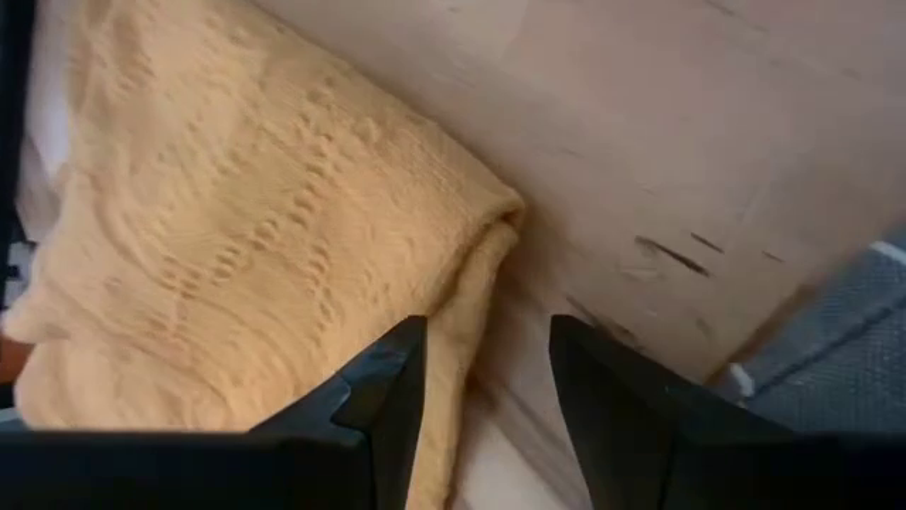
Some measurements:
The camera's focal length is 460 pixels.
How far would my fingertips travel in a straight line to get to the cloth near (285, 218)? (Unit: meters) About 0.084 meters from the cloth near (285, 218).
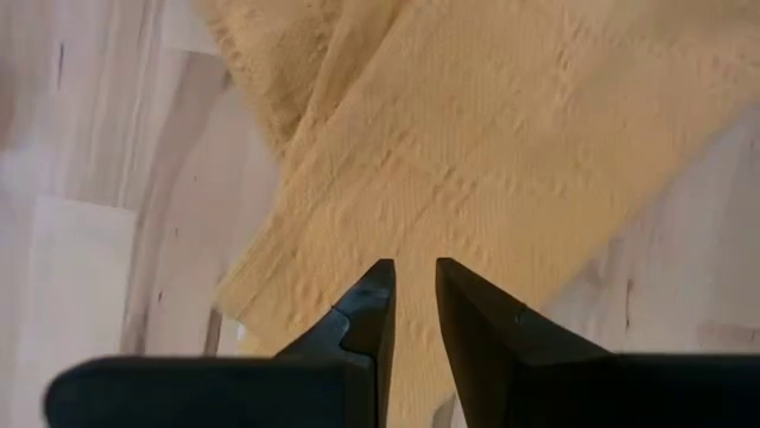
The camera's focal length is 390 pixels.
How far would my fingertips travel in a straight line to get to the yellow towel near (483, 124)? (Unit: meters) About 0.070 meters from the yellow towel near (483, 124).
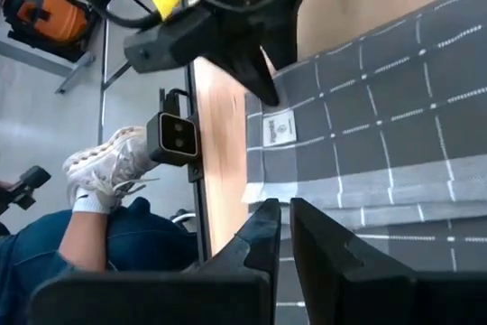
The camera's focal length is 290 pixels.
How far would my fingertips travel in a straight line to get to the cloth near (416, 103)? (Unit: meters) About 0.133 meters from the cloth near (416, 103).
